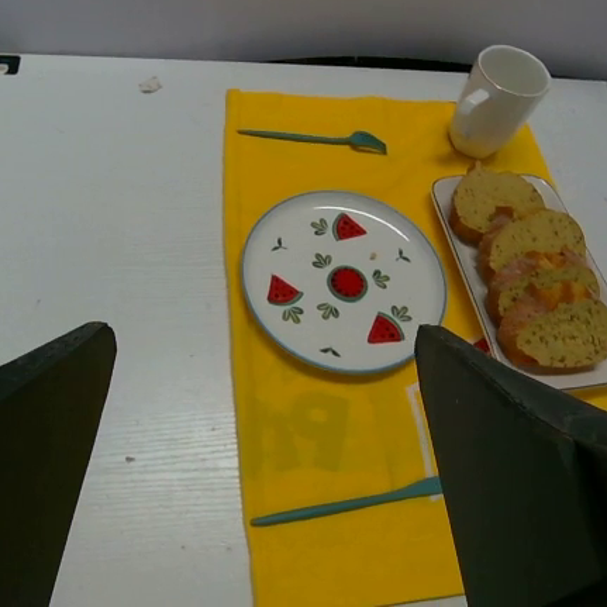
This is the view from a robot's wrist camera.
To put the white cup at the image centre by sliding the object itself, should it move left or right? Return JSON.
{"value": "left"}
If the arm reached for the image centre instead of the white cup, which way would it be off from the white cup, right or left? Return JSON.
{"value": "left"}
